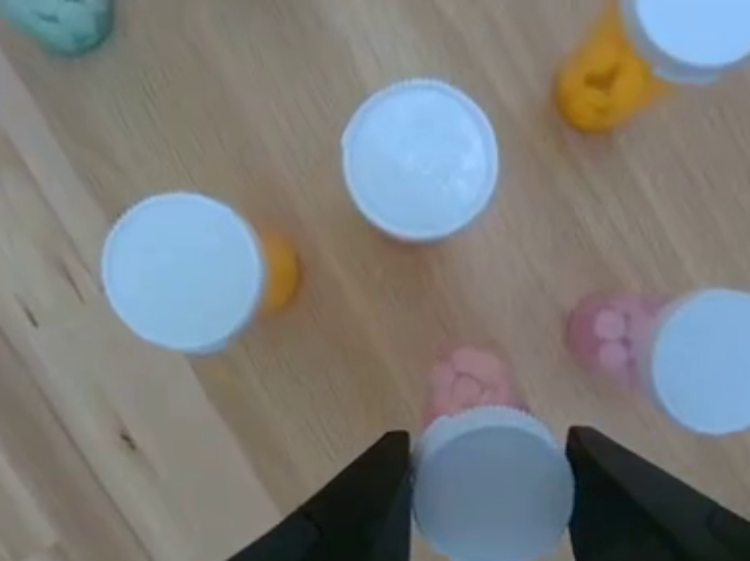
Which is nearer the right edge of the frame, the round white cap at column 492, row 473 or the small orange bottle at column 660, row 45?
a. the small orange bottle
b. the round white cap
a. the small orange bottle
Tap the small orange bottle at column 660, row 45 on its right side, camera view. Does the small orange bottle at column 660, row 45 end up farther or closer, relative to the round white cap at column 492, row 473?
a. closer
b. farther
a. closer
